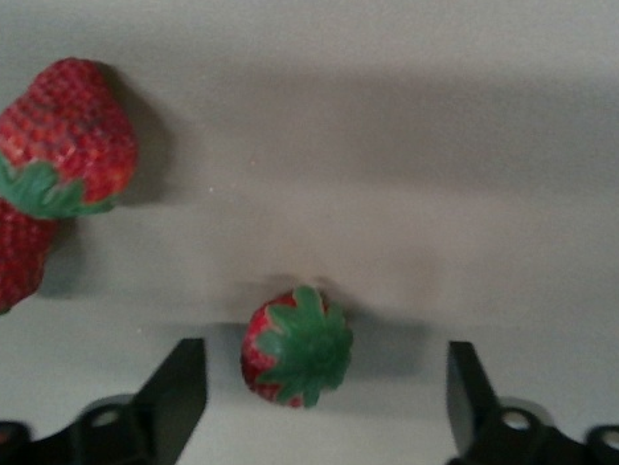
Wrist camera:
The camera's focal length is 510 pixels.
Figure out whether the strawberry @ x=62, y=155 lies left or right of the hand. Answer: My answer: left.
